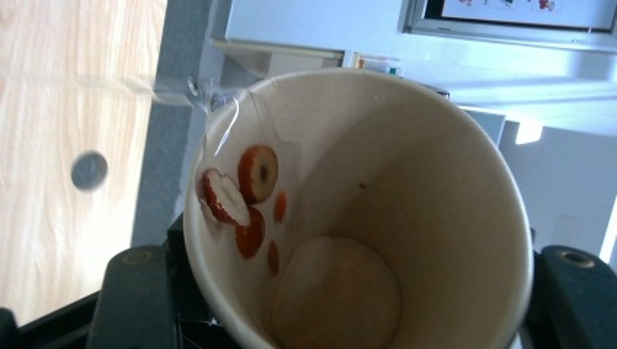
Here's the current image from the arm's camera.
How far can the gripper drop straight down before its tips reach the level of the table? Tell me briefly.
The drop is 331 mm.
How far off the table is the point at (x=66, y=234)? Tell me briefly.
It's 0 mm up.
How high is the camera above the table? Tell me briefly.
It's 347 mm up.
